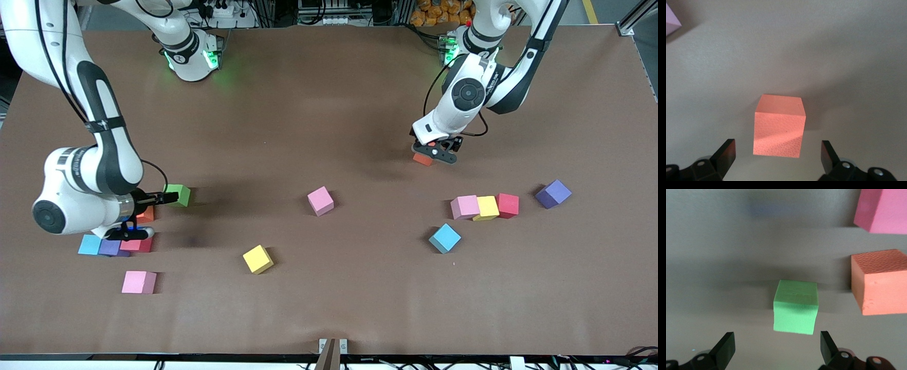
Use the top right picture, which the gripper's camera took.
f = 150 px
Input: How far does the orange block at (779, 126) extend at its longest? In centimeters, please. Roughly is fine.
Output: About 8 cm.
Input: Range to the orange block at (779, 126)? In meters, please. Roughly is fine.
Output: About 0.17 m.
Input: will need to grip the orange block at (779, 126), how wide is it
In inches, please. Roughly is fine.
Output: About 2 in.
